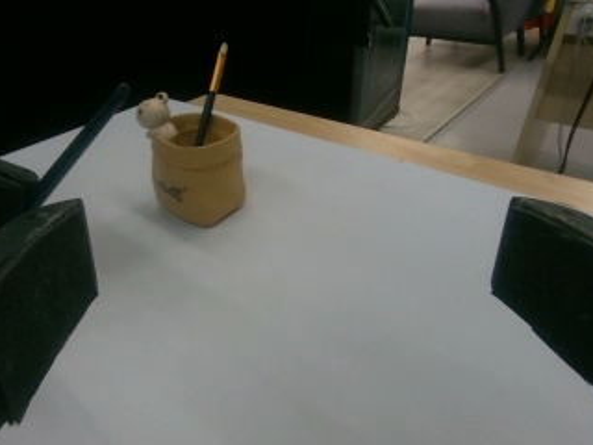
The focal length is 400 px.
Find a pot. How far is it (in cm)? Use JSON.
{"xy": [199, 169], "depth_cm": 31.9}
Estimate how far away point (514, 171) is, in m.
0.44
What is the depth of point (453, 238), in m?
0.33
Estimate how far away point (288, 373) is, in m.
0.23
